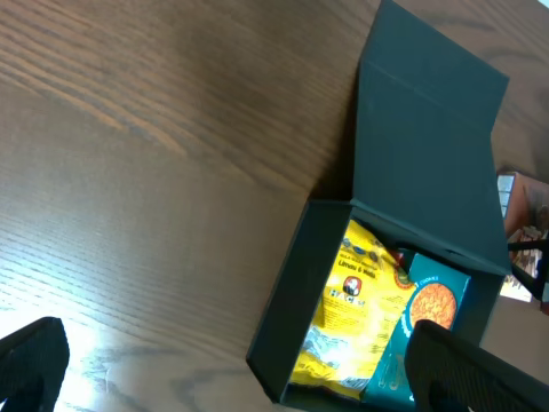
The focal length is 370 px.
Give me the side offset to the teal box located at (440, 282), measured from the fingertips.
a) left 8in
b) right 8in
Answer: b) right 8in
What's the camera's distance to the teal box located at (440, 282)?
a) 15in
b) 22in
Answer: a) 15in
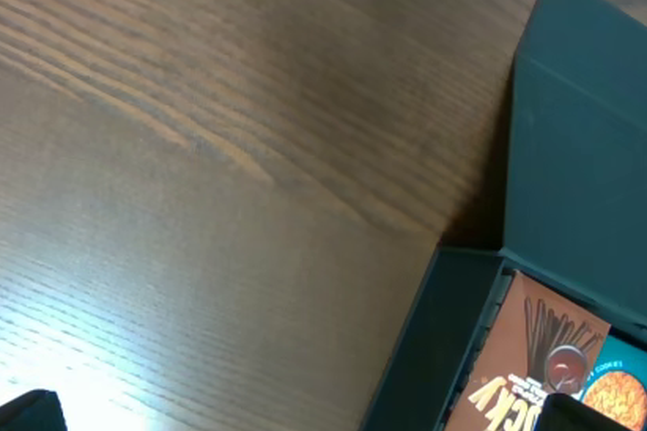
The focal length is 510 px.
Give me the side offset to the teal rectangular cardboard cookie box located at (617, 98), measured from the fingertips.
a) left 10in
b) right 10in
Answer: b) right 10in
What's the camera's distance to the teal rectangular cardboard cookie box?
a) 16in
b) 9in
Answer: a) 16in
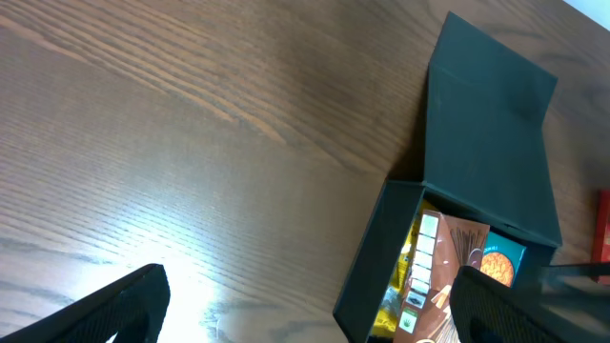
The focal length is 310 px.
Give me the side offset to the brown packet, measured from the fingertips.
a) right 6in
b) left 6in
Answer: a) right 6in
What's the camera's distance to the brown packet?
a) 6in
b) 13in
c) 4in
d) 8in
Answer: b) 13in
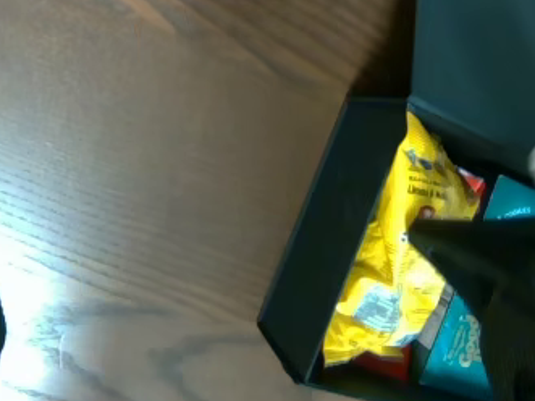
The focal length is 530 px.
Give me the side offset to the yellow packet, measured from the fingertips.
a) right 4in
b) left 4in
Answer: a) right 4in
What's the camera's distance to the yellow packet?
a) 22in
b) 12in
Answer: b) 12in
